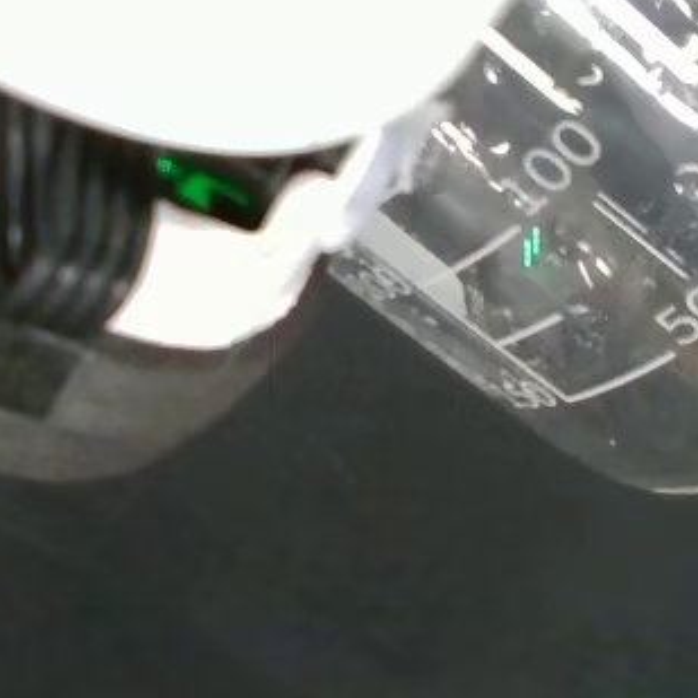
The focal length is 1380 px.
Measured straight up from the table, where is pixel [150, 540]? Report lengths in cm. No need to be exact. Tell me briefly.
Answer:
Its height is 0 centimetres.
